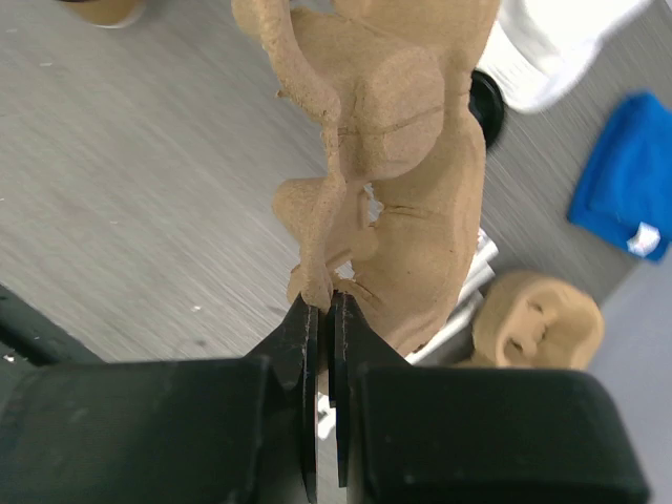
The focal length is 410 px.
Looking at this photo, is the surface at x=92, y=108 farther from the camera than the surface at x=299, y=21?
yep
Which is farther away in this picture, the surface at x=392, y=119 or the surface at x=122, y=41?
the surface at x=122, y=41
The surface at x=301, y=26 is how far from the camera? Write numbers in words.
twelve centimetres
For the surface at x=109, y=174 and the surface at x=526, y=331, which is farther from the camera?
the surface at x=526, y=331
